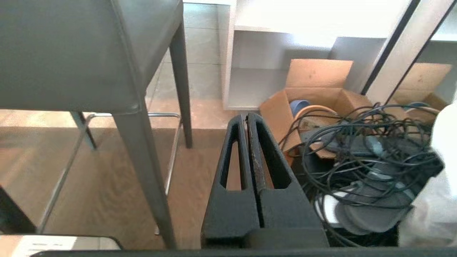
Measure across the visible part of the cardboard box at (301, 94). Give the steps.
Actual size ≈ 35.5 cm
Edges: (259, 110), (346, 77)
Size in pixels = √((346 - 259)² + (110 - 77)²) = 93 px
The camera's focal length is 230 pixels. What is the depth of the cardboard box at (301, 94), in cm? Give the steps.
Distance = focal length · actual size / size in pixels = 230 · 35.5 / 93 = 87.8 cm
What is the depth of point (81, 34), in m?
0.229
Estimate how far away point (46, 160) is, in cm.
85.4
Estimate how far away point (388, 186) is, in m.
0.500
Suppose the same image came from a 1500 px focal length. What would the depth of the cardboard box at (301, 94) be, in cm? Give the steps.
Distance = focal length · actual size / size in pixels = 1500 · 35.5 / 93 = 572.6 cm
